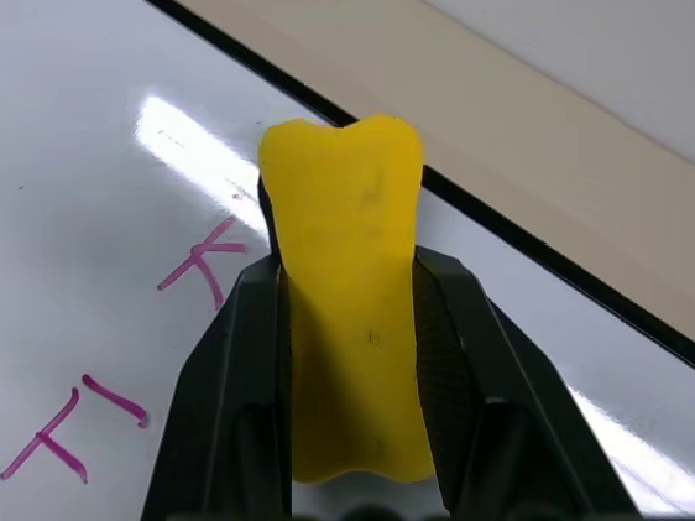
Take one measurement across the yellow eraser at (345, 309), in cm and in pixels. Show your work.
Real span ≈ 6.5 cm
Endpoints: (339, 129), (352, 470)
Span in the image = √((352 − 339)² + (470 − 129)²) = 341 px
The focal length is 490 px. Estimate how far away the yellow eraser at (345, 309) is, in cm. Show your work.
Distance from the camera = focal length × real span / span in the image = 490 × 6.5 / 341 = 9.3 cm
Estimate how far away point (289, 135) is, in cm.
9.6
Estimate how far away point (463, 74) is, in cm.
13.6
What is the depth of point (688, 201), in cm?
12.2
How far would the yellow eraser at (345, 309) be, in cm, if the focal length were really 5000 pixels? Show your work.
Distance from the camera = focal length × real span / span in the image = 5000 × 6.5 / 341 = 95.3 cm
